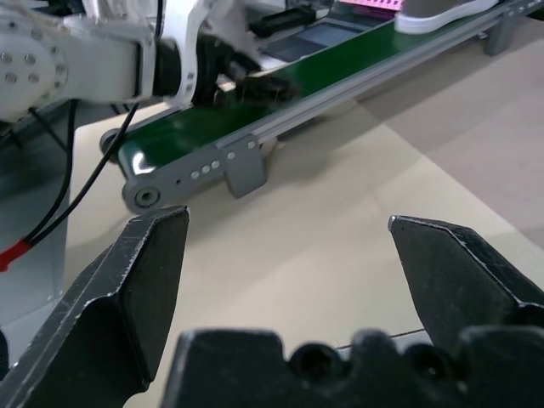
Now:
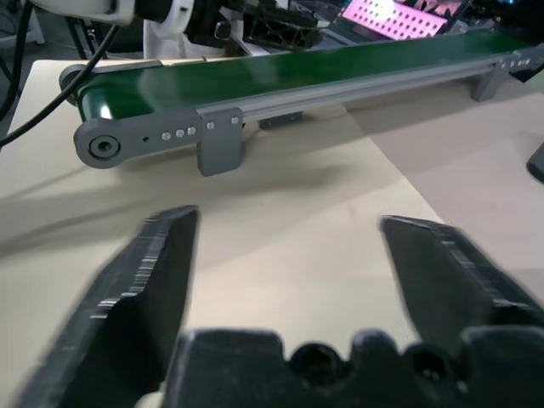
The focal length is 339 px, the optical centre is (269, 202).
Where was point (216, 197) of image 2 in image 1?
[250, 216]
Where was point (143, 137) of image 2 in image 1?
[176, 180]
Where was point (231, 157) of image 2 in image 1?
[256, 176]
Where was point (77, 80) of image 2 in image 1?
[114, 143]
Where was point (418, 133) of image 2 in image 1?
[433, 107]
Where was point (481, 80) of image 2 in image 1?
[491, 32]
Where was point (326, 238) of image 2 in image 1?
[357, 233]
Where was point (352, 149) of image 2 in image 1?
[368, 139]
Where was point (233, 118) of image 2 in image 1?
[249, 143]
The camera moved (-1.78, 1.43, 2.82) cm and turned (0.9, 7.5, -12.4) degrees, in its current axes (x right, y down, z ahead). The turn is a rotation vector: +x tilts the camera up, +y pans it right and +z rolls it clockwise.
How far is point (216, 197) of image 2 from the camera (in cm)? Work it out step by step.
In image 1: (250, 216)
Lens distortion: small
Corrected for the turn = (250, 216) rotated by (-0.9, -7.5, 12.4) degrees = (202, 212)
Parallax in y = 212 - 197 = 15 px
Pixels from centre = 212 - 202 = 10 px
Depth = (focal length * move down - pixels from centre * move ahead) / parallax = (339 * 1.43 - 10 * 2.82) / 15 = (484.77 - 28.2) / 15 = 456.57 / 15 = 30.4 cm
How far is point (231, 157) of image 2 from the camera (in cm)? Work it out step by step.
In image 1: (256, 176)
Lens distortion: small
Corrected for the turn = (256, 176) rotated by (-0.9, -7.5, 12.4) degrees = (217, 174)
Parallax in y = 174 - 157 = 17 px
Pixels from centre = 174 - 202 = -28 px
Depth = (focal length * move down - pixels from centre * move ahead) / parallax = (339 * 1.43 - (-28) * 2.82) / 17 = (484.77 - (-78.96)) / 17 = 563.73 / 17 = 33.2 cm
